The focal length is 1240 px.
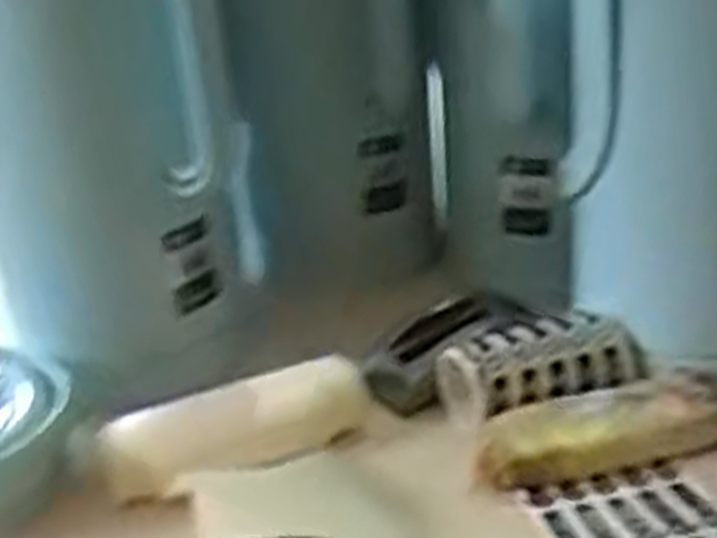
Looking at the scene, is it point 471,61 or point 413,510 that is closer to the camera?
point 413,510

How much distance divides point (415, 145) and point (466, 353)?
8.68 inches

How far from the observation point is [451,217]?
3.140 feet

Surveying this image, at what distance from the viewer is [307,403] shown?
710 mm

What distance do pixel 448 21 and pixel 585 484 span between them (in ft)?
1.051

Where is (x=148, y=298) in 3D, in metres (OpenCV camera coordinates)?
(-0.124, 0.019, 0.759)

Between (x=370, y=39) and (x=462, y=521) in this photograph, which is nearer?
(x=462, y=521)

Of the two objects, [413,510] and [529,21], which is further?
[529,21]

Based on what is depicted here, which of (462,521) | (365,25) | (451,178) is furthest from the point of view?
(451,178)

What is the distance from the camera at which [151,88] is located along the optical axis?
0.694 metres

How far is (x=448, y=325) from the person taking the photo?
755 mm

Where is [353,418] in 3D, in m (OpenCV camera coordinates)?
(-0.003, 0.086, 0.717)

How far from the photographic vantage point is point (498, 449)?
656mm

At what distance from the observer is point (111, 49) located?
68.8 centimetres

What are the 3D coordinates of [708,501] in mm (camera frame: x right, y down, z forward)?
(181, 120, 624)

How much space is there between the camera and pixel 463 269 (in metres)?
0.907

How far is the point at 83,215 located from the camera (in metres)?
0.738

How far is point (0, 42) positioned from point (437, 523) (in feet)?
1.126

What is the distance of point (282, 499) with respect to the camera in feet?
2.069

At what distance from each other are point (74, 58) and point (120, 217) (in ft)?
0.302

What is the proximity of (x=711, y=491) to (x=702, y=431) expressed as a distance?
4.7 cm

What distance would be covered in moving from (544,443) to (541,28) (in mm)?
241

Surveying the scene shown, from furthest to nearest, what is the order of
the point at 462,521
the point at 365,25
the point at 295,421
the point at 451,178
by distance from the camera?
the point at 451,178, the point at 365,25, the point at 295,421, the point at 462,521
